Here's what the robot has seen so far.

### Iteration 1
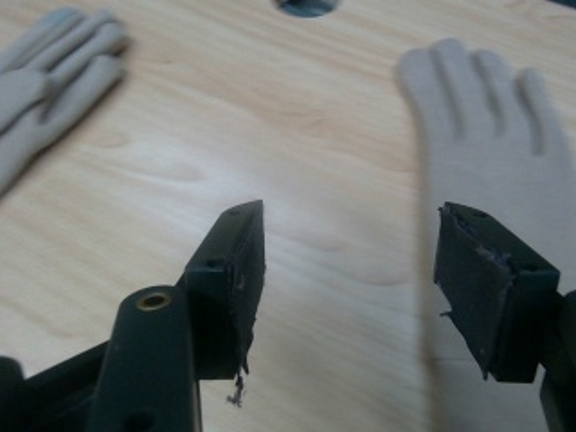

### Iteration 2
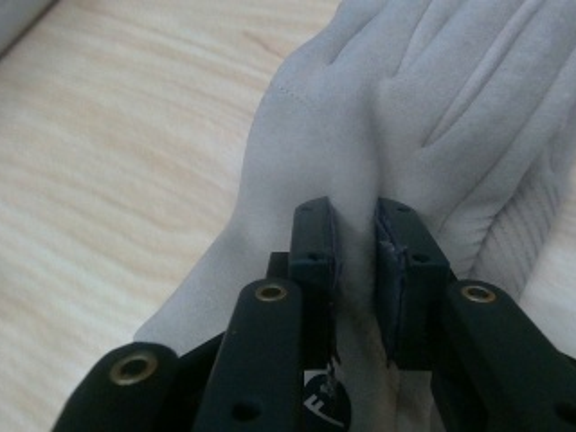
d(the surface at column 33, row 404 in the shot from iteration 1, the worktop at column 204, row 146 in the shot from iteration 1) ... 176 millimetres.
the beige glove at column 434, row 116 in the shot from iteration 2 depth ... 127 millimetres.
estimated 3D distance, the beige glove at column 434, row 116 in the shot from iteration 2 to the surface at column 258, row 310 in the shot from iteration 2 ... 94 millimetres.
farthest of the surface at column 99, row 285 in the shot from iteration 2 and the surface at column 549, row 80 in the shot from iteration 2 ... The surface at column 99, row 285 in the shot from iteration 2.
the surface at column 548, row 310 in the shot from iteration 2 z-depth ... 107 millimetres.
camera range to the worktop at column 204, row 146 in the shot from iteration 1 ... 221 millimetres.
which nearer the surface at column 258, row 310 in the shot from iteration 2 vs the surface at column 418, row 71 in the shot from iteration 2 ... The surface at column 258, row 310 in the shot from iteration 2.
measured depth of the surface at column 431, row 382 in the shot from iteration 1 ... 160 millimetres.
